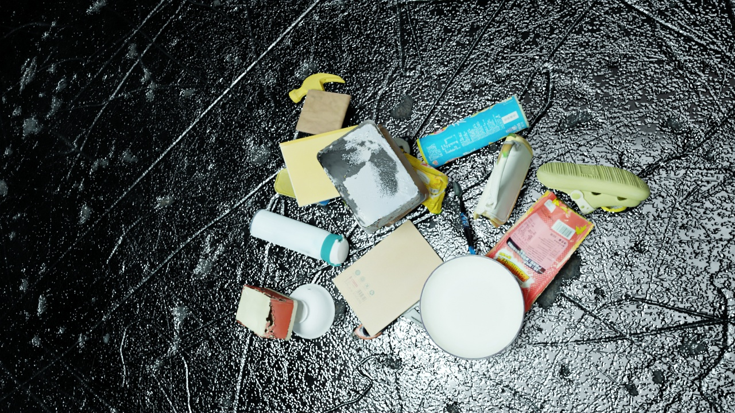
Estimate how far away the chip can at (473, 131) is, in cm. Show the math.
Edges: (422, 157), (523, 110)
Physical span parallel to the image plane ≈ 22.2 cm
Span in pixels = √((523 − 422)² + (157 − 110)²) = 111 px
Focal length ≈ 530 px
Distance = focal length × physical span ÷ span in pixels = 530 × 22.2 ÷ 111 = 106.0 cm
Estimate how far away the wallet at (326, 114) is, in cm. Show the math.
Edges: (329, 91), (316, 134)
Physical span parallel to the image plane ≈ 10.0 cm
Span in pixels = √((329 − 316)² + (134 − 91)²) = 45 px
Distance = focal length × physical span ÷ span in pixels = 530 × 10.0 ÷ 45 = 117.8 cm
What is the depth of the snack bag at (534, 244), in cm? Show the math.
Edges: (594, 224), (525, 311)
Physical span parallel to the image plane ≈ 20.5 cm
Span in pixels = √((594 − 525)² + (311 − 224)²) = 111 px
Distance = focal length × physical span ÷ span in pixels = 530 × 20.5 ÷ 111 = 97.9 cm
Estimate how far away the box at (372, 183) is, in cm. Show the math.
Edges: (345, 134), (401, 218)
Physical span parallel to the image plane ≈ 19.9 cm
Span in pixels = √((401 − 345)² + (218 − 134)²) = 101 px
Distance = focal length × physical span ÷ span in pixels = 530 × 19.9 ÷ 101 = 104.4 cm
